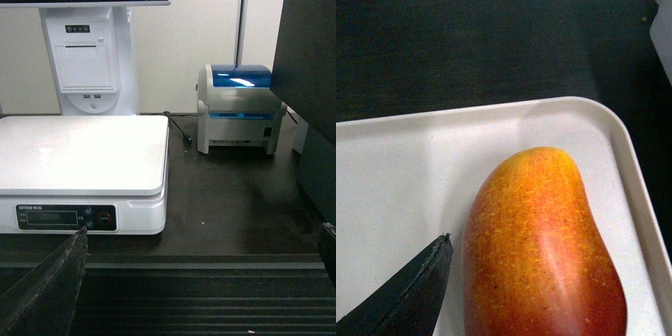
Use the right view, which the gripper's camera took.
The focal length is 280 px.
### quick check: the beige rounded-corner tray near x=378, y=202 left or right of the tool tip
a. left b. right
a. left

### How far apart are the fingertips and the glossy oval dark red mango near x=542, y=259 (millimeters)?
10 mm.

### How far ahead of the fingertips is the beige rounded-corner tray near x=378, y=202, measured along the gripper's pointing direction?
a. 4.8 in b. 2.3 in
b. 2.3 in

